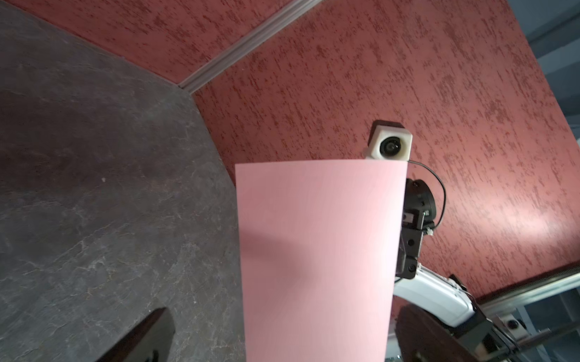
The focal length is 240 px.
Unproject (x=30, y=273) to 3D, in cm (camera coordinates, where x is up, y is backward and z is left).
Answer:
(-9.1, -24.3, 27.4)

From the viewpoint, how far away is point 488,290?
29.14 inches

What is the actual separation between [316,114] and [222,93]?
335 mm

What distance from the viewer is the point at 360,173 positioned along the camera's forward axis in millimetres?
102

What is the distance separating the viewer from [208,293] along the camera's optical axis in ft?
1.552

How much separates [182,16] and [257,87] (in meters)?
0.284

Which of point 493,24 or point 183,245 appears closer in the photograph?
point 183,245

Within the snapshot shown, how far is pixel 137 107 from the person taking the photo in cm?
52.8

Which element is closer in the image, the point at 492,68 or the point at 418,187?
the point at 418,187

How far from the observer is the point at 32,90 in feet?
1.081

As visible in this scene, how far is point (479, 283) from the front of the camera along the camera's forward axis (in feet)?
2.439

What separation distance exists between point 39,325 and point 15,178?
0.159 metres

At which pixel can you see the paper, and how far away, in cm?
(318, 266), 10.6 cm

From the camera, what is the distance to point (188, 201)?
546 millimetres

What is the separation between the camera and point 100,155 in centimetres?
38.6

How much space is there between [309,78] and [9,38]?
2.136 feet

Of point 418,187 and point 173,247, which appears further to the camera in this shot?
point 173,247

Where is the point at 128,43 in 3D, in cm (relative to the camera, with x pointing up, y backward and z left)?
(30.9, -56.3, 38.8)
